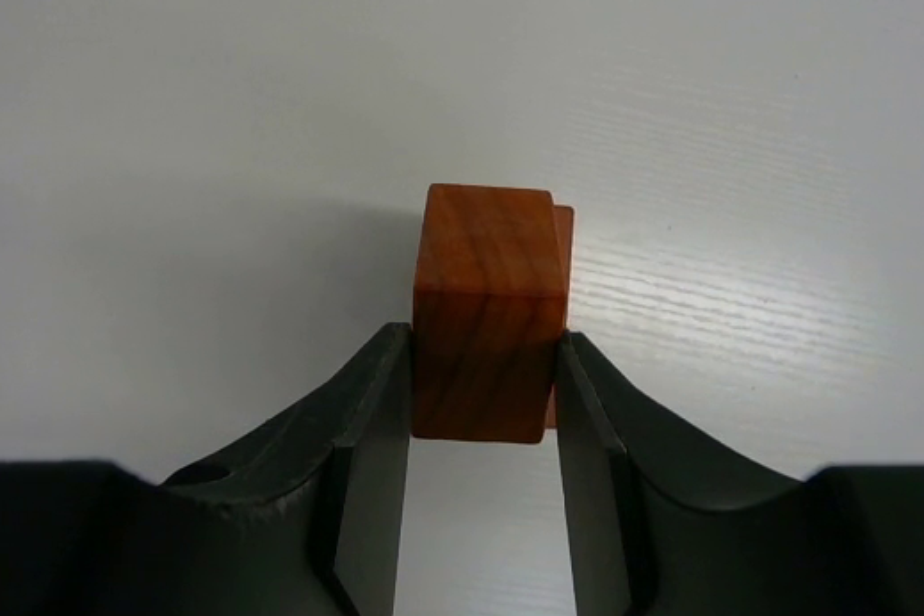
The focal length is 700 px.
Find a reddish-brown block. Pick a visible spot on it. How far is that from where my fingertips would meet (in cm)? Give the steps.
Where the fingertips would meet: pixel (478, 350), depth ≈ 14.9 cm
Reddish-brown block: pixel (492, 267), depth ≈ 14.0 cm
Ahead = object depth − fingertip depth = 14.0 − 14.9 = -0.9 cm
Right of the fingertips ≈ 0.3 cm
Down from the fingertips ≈ -1.8 cm
Straight-line distance = √(ahead² + right² + down²) = √((-0.9)² + 0.3² + (-1.8)²) = 2.0 cm
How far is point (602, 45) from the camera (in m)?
0.297
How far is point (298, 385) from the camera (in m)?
0.287
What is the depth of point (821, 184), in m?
0.294
